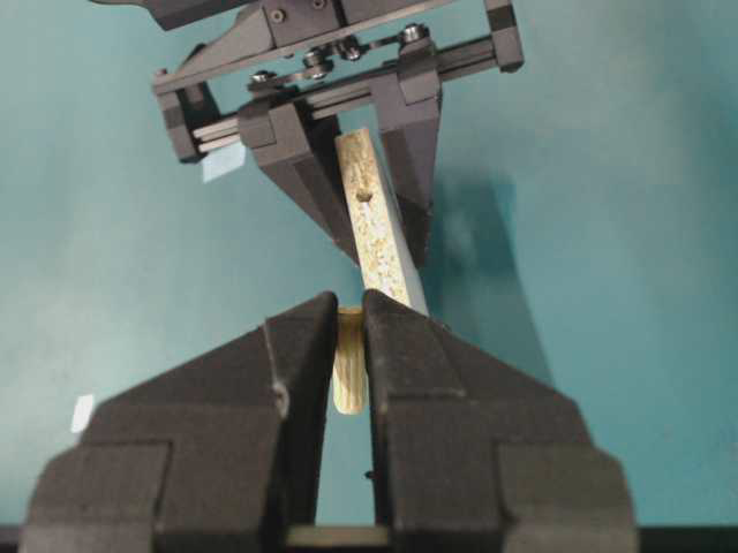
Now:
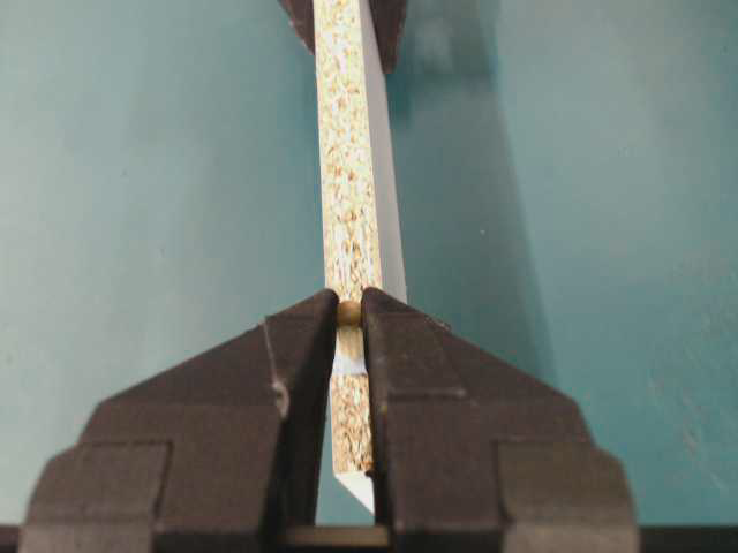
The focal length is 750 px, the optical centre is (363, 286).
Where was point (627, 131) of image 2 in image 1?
[635, 320]
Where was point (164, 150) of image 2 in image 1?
hidden
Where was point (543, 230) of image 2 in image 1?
hidden
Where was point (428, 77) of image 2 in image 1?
[457, 272]
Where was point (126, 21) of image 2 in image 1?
[187, 223]
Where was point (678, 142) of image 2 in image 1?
[680, 329]
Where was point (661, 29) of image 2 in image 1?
[657, 216]
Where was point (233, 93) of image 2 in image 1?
[289, 294]
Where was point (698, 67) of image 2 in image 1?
[692, 253]
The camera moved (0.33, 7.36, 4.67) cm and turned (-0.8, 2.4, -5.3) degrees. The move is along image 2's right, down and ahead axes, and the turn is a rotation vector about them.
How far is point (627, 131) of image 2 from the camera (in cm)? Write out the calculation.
Same point in image 1: (635, 320)
Lens distortion: small
Corrected for the turn = (635, 320) rotated by (0.8, -2.4, 5.3) degrees = (596, 332)
Disparity in y = 332 - 131 = 201 px
Pixels from centre = 332 - 286 = 46 px
Depth = (focal length · move down - pixels from centre · move ahead) / disparity = (750 · 7.36 - 46 · 4.67) / 201 = (5520 - 214.82) / 201 = 5305.18 / 201 = 26.4 cm
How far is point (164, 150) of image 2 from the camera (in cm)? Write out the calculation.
Same point in image 1: hidden, so can't triangulate
Estimated depth ≈ 29.8 cm
